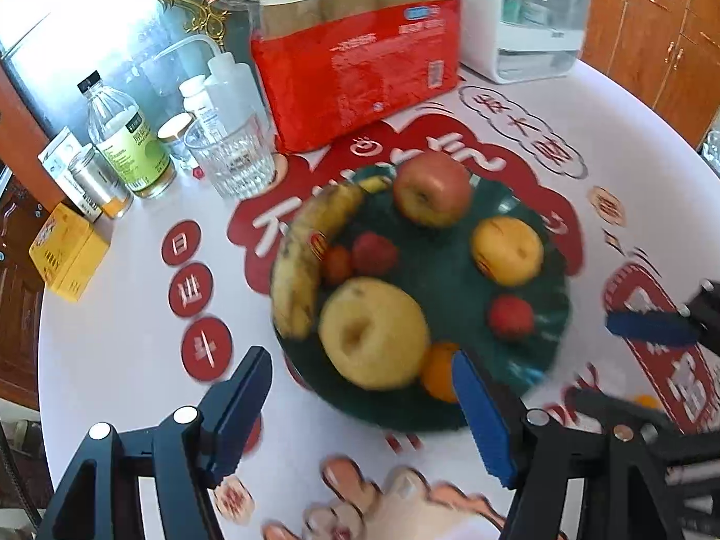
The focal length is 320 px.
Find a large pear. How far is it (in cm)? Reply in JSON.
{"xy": [372, 334], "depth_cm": 18.3}
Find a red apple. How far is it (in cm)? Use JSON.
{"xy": [432, 189], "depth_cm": 23.9}
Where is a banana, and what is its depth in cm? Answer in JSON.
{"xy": [307, 257], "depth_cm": 23.1}
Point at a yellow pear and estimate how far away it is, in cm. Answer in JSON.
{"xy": [507, 243], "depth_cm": 21.1}
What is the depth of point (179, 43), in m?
0.30
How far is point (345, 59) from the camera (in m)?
0.27
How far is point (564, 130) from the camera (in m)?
0.35
